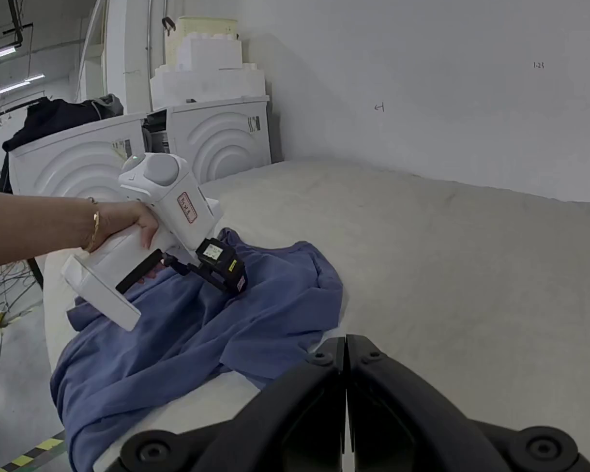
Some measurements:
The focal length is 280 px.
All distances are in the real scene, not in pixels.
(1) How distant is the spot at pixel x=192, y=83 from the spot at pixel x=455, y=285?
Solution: Around 1236 mm, point to point.
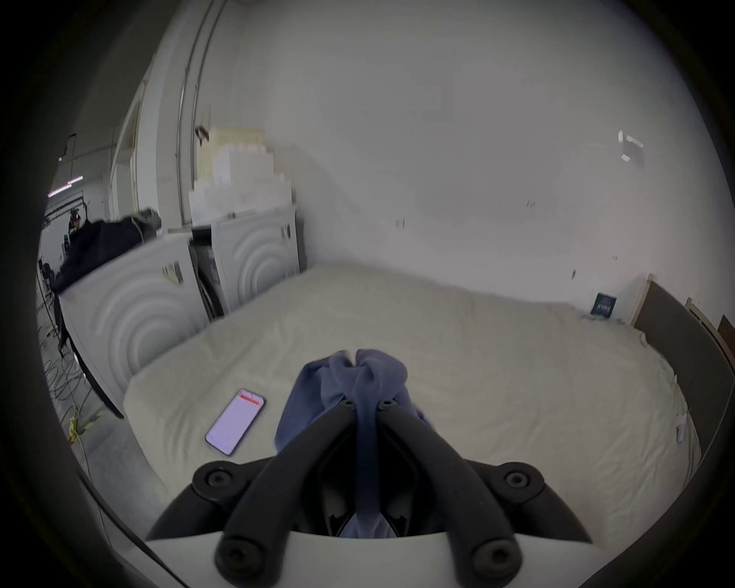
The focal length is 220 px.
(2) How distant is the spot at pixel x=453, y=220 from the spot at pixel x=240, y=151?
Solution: Around 1057 mm, point to point.
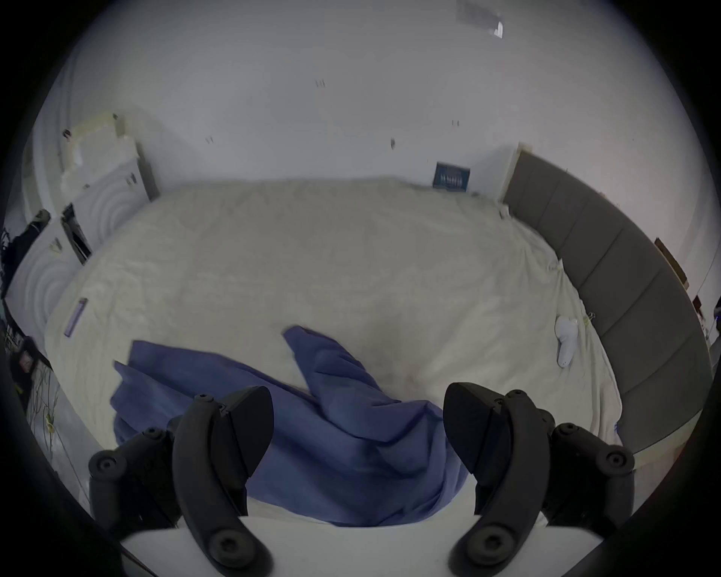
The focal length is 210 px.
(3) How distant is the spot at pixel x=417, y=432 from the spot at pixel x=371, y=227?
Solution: Around 489 mm, point to point.
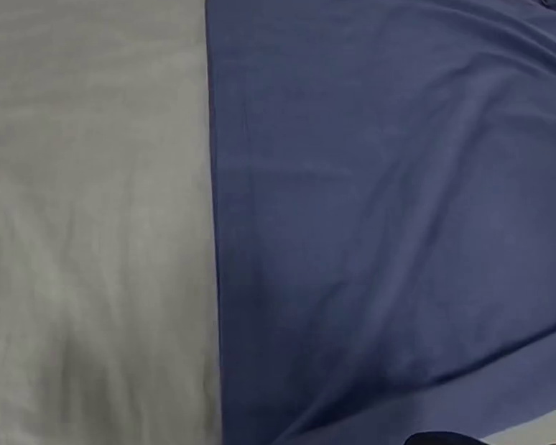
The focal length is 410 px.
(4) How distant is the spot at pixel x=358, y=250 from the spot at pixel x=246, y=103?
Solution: Around 127 mm, point to point.
